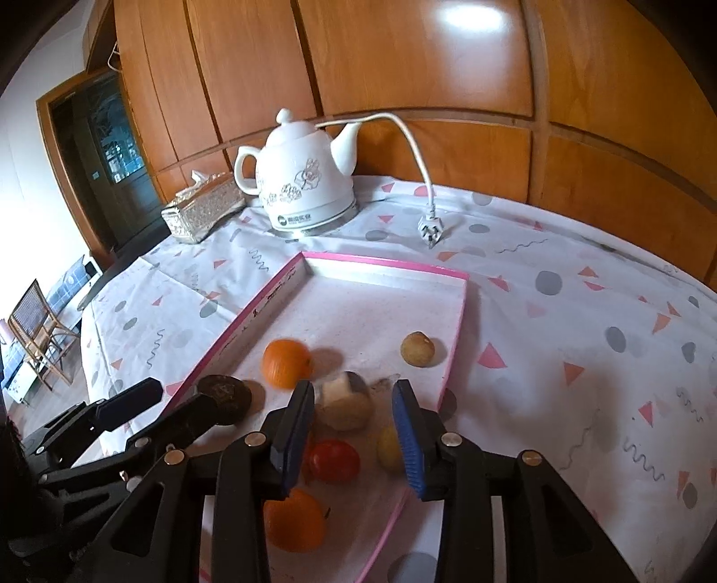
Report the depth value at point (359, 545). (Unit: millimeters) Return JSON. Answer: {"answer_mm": 121}
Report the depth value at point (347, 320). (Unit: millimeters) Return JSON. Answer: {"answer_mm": 257}
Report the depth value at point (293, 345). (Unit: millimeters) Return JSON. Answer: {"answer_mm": 204}
